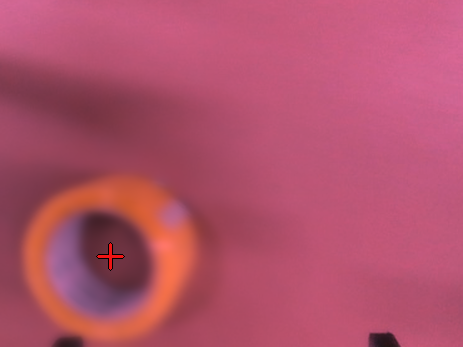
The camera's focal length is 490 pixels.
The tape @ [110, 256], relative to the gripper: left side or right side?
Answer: Left
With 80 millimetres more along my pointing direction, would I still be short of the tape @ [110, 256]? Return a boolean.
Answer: True
